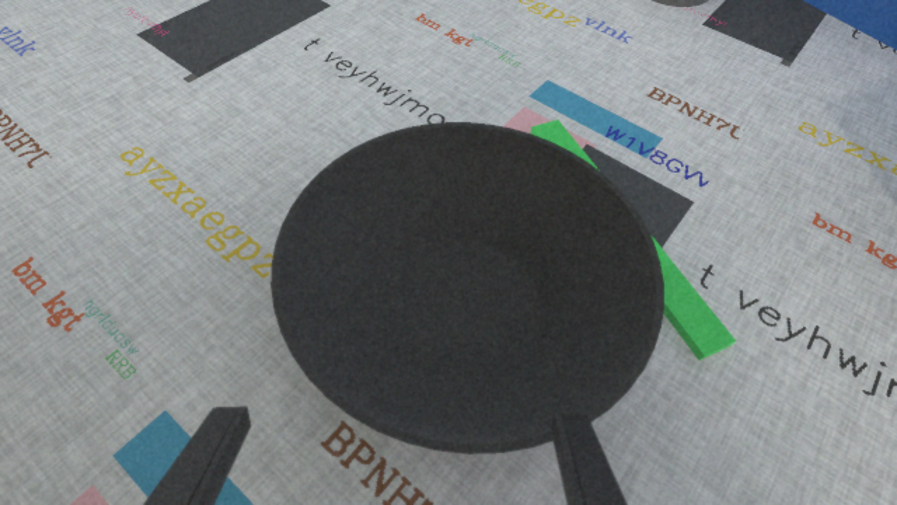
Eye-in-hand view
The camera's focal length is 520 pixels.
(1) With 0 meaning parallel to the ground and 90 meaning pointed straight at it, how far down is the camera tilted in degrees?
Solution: about 55°
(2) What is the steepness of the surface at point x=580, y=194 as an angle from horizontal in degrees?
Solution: about 52°
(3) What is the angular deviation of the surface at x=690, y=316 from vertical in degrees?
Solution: about 90°
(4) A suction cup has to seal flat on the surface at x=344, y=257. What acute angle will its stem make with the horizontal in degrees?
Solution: about 44°
